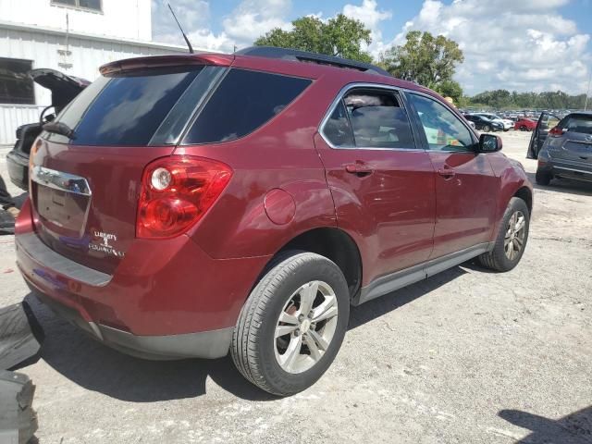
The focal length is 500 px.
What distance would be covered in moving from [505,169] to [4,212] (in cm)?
548

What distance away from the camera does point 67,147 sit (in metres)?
2.61

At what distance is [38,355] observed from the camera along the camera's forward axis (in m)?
3.02

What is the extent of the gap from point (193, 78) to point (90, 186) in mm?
718

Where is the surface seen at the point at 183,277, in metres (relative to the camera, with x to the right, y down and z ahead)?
(-0.49, 0.24, 2.18)

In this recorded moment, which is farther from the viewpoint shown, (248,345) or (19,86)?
(19,86)

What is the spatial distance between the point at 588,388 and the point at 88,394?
2899 mm

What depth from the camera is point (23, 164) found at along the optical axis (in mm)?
5852

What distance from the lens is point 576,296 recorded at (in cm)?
452

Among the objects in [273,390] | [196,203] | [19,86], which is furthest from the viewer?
[19,86]

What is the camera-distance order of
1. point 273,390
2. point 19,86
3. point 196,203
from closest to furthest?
1. point 196,203
2. point 273,390
3. point 19,86

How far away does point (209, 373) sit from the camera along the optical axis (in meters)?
2.97

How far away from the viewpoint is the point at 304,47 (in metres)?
40.0

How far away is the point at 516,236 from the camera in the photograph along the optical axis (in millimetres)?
5039

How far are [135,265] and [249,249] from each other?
51cm

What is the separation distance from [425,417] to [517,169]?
122 inches

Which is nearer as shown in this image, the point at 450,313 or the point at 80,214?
the point at 80,214

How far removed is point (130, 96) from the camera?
2598mm

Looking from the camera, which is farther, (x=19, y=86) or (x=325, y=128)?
(x=19, y=86)

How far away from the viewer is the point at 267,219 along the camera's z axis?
239 centimetres

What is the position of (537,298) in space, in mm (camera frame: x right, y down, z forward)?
(2146, 677, 4434)

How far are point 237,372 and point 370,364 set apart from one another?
0.83 metres

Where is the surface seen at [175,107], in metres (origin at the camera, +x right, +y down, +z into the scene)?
(-0.57, -0.54, 2.35)
